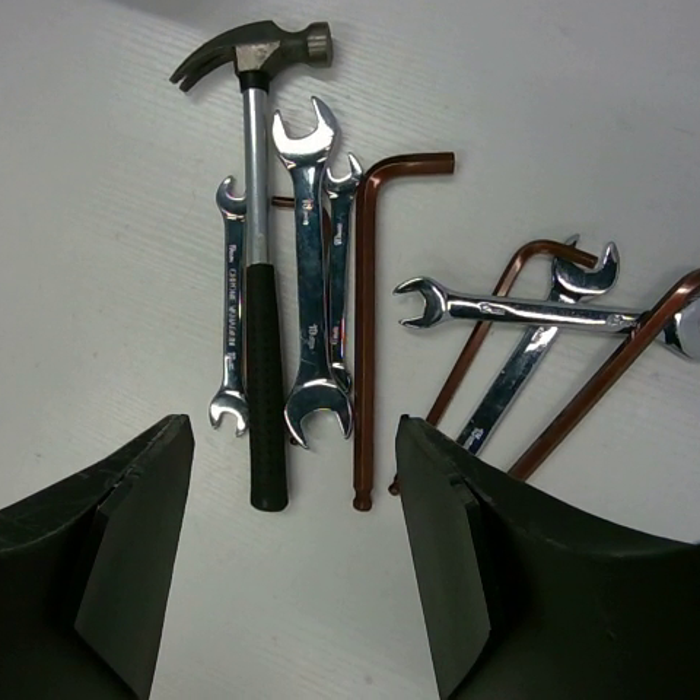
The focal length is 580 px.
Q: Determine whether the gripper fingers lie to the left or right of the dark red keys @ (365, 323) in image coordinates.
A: left
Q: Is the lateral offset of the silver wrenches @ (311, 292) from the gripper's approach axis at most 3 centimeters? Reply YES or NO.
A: NO
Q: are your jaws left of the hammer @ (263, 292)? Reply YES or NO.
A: NO
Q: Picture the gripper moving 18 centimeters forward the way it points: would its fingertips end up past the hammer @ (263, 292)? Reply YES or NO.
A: YES
